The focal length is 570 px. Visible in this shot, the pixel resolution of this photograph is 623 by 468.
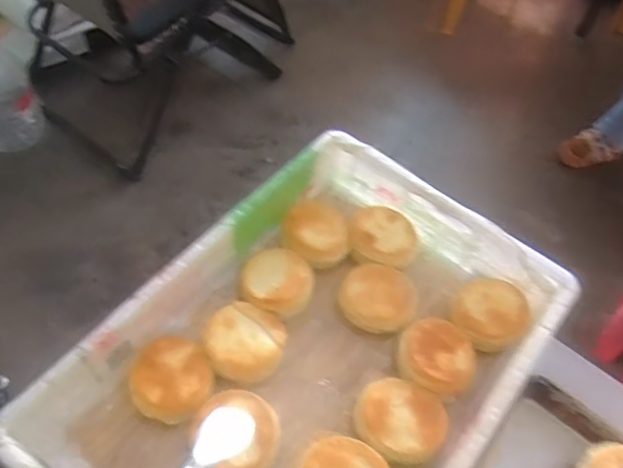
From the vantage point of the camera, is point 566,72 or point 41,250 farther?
point 566,72

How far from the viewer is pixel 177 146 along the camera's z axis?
6.147 feet

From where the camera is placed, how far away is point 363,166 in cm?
84.5

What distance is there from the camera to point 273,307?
0.761 meters

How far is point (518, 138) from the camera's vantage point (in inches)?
87.85

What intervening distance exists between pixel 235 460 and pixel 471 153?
1743mm

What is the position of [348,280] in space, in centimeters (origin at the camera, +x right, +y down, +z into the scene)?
(5.3, 6.5, 80.0)

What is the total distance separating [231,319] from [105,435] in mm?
195

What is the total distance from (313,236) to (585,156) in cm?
166.1

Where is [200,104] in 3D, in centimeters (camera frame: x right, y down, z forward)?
(-37.0, -43.2, 190.0)

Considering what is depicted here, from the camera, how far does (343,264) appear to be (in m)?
0.820

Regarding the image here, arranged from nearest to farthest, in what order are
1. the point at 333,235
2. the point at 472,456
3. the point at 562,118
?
the point at 472,456 < the point at 333,235 < the point at 562,118

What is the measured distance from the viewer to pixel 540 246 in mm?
1836

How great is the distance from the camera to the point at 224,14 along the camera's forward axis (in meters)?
1.870

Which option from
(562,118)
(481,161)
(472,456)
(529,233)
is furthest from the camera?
(562,118)

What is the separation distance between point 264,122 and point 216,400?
1.508 metres

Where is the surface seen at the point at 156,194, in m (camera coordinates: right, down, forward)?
(-0.510, -0.130, 1.876)

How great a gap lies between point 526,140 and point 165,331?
6.231 ft

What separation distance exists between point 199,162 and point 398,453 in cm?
142.3

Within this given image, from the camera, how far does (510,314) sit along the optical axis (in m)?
0.759

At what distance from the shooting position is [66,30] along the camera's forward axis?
6.145 feet

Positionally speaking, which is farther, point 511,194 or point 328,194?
point 511,194

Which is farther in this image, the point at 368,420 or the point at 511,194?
the point at 511,194
